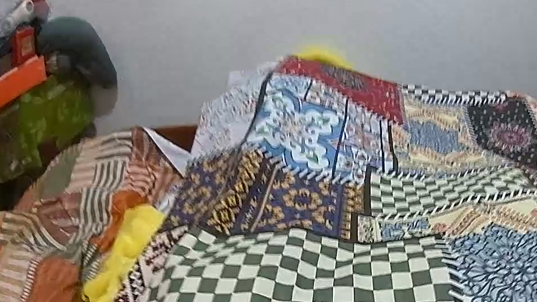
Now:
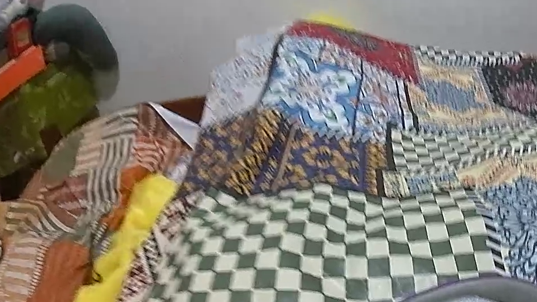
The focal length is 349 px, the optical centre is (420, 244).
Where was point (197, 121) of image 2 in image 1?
[188, 151]
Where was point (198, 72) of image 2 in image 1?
[194, 97]
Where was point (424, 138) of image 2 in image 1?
[403, 181]
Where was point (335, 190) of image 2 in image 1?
[309, 235]
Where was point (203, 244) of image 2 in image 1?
[183, 282]
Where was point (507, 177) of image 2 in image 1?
[477, 224]
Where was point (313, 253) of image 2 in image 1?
[283, 298]
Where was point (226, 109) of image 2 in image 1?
[214, 144]
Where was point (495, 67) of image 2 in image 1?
[481, 107]
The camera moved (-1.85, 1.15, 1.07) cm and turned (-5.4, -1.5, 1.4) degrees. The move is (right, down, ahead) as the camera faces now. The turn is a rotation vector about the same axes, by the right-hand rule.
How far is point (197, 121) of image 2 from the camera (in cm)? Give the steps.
Match in image 1: (188, 151)
Lens distortion: too large to triangulate
Estimated depth ≈ 63.4 cm
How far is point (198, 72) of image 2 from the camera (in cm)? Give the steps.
Match in image 1: (194, 97)
Lens distortion: too large to triangulate
Estimated depth ≈ 103.9 cm
